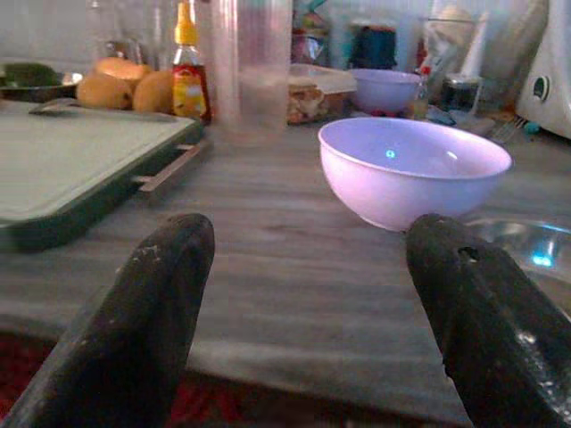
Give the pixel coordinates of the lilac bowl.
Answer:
(409, 169)

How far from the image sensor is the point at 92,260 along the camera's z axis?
226 millimetres

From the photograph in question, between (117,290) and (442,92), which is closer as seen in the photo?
(117,290)

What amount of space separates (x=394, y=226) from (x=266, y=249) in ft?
0.310

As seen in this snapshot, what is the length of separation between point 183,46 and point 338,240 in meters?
0.360

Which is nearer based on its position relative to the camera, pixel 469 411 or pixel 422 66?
pixel 469 411

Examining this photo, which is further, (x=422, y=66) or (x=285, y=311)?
(x=422, y=66)

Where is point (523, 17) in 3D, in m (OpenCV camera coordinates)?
(0.393, -0.331, 0.602)

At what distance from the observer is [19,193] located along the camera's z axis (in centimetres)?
25.9

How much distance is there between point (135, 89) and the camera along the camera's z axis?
0.506 m

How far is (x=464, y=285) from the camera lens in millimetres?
69

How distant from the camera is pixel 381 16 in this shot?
0.654m

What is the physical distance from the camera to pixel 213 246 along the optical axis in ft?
0.332

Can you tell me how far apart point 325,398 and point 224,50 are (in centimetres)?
37.8

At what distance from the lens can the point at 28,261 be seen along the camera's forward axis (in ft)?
0.735

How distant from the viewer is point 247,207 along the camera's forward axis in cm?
29.7

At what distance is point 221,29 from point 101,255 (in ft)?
0.951

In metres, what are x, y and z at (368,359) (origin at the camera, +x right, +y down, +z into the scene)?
(0.038, 0.069, 0.172)
